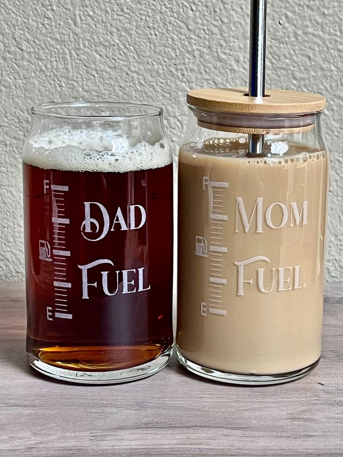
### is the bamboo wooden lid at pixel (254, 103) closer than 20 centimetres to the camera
nope

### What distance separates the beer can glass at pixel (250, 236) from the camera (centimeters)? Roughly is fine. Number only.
48

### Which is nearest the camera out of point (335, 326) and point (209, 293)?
point (209, 293)

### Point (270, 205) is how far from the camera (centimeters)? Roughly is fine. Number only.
48

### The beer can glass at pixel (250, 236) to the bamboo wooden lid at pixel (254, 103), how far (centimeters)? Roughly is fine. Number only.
7

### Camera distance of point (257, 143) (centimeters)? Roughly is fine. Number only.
48

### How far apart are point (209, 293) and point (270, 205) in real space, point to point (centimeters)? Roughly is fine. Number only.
6

